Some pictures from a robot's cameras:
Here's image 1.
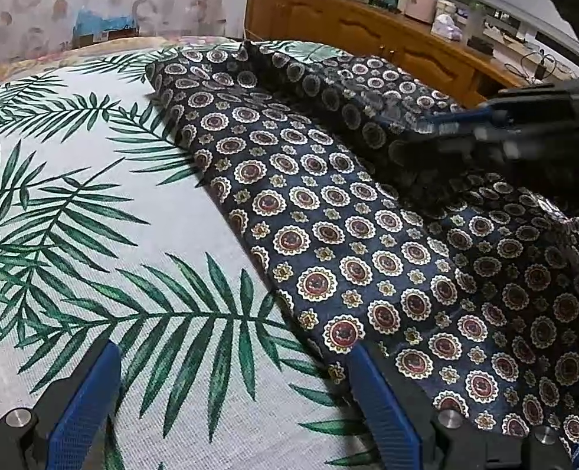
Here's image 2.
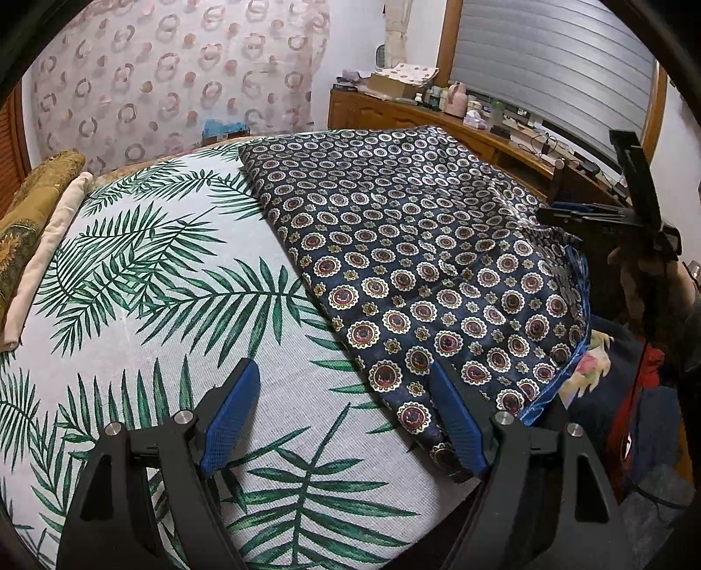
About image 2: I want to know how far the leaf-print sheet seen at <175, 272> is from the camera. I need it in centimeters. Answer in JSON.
{"estimate_cm": 16.0}

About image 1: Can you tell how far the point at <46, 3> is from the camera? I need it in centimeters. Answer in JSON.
{"estimate_cm": 125.3}

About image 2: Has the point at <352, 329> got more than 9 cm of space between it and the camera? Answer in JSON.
{"estimate": true}

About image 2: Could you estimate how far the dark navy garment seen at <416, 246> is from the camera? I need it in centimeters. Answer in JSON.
{"estimate_cm": 18.3}

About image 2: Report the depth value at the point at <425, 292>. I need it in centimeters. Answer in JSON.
{"estimate_cm": 15.5}

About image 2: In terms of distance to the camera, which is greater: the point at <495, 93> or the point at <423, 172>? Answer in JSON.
{"estimate": "point at <495, 93>"}

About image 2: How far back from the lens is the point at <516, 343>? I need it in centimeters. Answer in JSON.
{"estimate_cm": 12.5}

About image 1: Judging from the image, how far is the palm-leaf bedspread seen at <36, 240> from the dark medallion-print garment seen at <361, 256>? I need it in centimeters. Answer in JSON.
{"estimate_cm": 15.3}

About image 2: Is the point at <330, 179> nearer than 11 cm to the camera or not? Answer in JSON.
{"estimate": false}

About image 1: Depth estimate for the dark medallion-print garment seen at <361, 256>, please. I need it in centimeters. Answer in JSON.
{"estimate_cm": 16.2}

